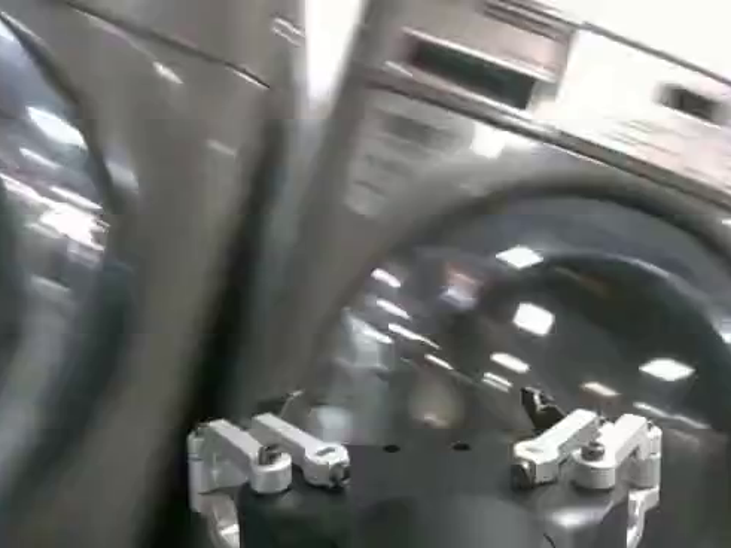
### From where this photo was taken, how far away is the surface at (426, 148) (metres)? Roughly is fine.
0.55m.

### Tell me the distance from the viewpoint to the surface at (276, 228). (in metres) Roughly is fine.
0.56m.

### I'd like the distance from the camera to the surface at (221, 256). (in metres) Roughly is fine.
0.54m.

### The surface at (81, 179) is less than 1m from camera, true? True or false?
True.

### In this picture, how far from the camera is the surface at (474, 133) (metres)? Roughly is fine.
0.55m.

### Estimate depth: the surface at (118, 36). (in metres) Roughly is fine.
0.51m.

